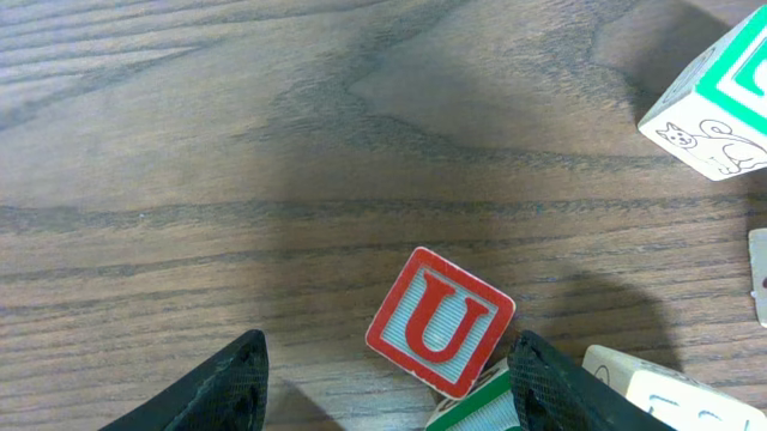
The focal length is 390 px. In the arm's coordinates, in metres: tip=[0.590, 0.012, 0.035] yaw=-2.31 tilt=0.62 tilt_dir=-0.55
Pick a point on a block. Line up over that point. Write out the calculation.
Block: pixel (444, 316)
Where the gripper would land: (386, 348)
Error right in the picture ≈ 0.015 m
Error up in the picture ≈ 0.008 m
Picture right, in the arm's axes = (cos(yaw), sin(yaw)) = (cos(-2.31), sin(-2.31)) = (-0.674, -0.739)
Picture up, in the arm's axes = (-sin(yaw), cos(yaw)) = (0.739, -0.674)
Move = error right · picture right + error up · picture up = 0.015 · (-0.674, -0.739) + 0.008 · (0.739, -0.674) = (-0.004, -0.016) m
Goal = tip + move = (0.590, 0.012) + (-0.004, -0.016) = (0.586, -0.004) m
Length of the move = √((-0.004)² + (-0.016)²) = 0.016 m
Lined up already (within 0.02 m)? 0.016 < 0.02, so yes
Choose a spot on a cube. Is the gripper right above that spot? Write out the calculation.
Cube: pixel (704, 121)
Where the gripper would land: (386, 348)
Error right in the picture ≈ 0.086 m
Error up in the picture ≈ 0.061 m
Picture right, in the arm's axes = (cos(yaw), sin(yaw)) = (cos(-2.31), sin(-2.31)) = (-0.674, -0.739)
Picture up, in the arm's axes = (-sin(yaw), cos(yaw)) = (0.739, -0.674)
Move = error right · picture right + error up · picture up = 0.086 · (-0.674, -0.739) + 0.061 · (0.739, -0.674) = (-0.013, -0.105) m
Goal = tip + move = (0.590, 0.012) + (-0.013, -0.105) = (0.577, -0.093) m
Length of the move = √((-0.013)² + (-0.105)²) = 0.106 m
Lined up (within 0.02 m)? 0.106 ≥ 0.02, so no
